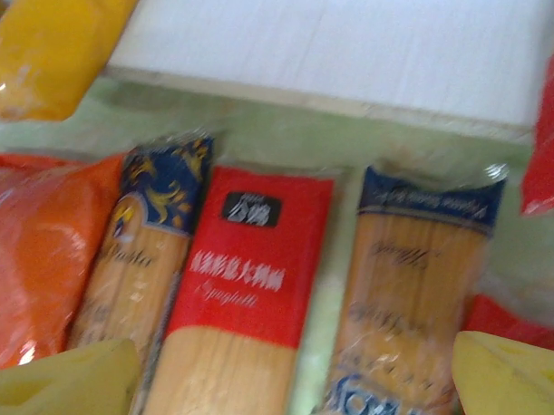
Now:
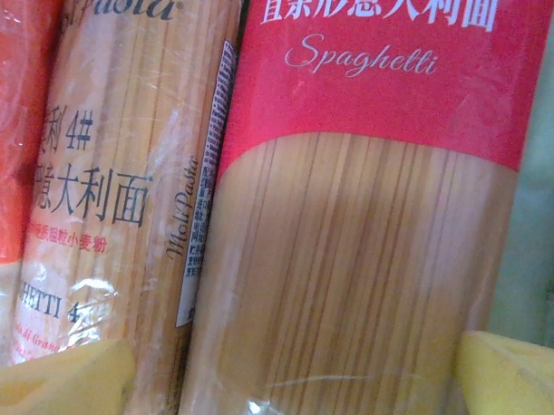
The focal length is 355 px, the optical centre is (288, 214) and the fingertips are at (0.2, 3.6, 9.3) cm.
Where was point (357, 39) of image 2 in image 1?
[224, 288]
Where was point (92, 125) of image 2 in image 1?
[106, 313]
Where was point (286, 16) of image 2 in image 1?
[198, 271]
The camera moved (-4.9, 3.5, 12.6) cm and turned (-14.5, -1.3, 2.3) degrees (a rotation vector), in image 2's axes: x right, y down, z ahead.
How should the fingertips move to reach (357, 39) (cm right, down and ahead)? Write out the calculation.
Match in image 1: (224, 288)
Lens distortion: small
Corrected for the turn = (224, 288) rotated by (14.5, 1.3, -2.3) degrees = (235, 199)
Parallax in y = 199 − 39 = 160 px
Pixels from centre = 199 − 214 = -15 px
Depth = (focal length × move down − pixels from centre × move ahead) / parallax = (355 × 3.5 − (-15) × 12.6) / 160 = (1242.5 − (-189)) / 160 = 1431.5 / 160 = 8.9 cm
Right of the camera = (x − centre x) × depth / focal length = (357 − 288) × 8.9 / 355 = 1.7 cm
Down from the camera = (y − centre y) × depth / focal length = (39 − 214) × 8.9 / 355 = -4.4 cm
From the fingertips = (right, down, depth) − fingertips = (1.7, -4.4, 8.9) − (0.2, 3.6, 9.3) = (1.5, -8.0, -0.4) cm
Would closing now pinch that exact spot? no
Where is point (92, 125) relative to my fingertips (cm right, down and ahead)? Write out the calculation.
Match in image 1: (106, 313)
Lens distortion: small
Corrected for the turn = (106, 313) rotated by (14.5, 1.3, -2.3) degrees = (125, 227)
Parallax in y = 227 − 125 = 102 px
Pixels from centre = 227 − 214 = 13 px
Depth = (focal length × move down − pixels from centre × move ahead) / parallax = (355 × 3.5 − 13 × 12.6) / 102 = (1242.5 − 163.8) / 102 = 1078.7 / 102 = 10.6 cm
Right of the camera = (x − centre x) × depth / focal length = (92 − 288) × 10.6 / 355 = -5.9 cm
Down from the camera = (y − centre y) × depth / focal length = (125 − 214) × 10.6 / 355 = -2.7 cm
From the fingertips = (right, down, depth) − fingertips = (-5.9, -2.7, 10.6) − (0.2, 3.6, 9.3) = (-6.1, -6.3, 1.3) cm
Would closing now pinch that exact spot? no
